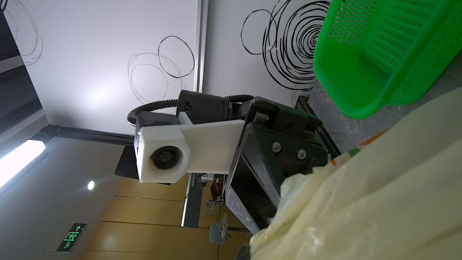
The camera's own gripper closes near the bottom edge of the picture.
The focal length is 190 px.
How far apart are the fingertips and the basket at pixel <396, 30>? Round it.
The basket at pixel <396, 30> is located 44 centimetres from the end effector's fingertips.
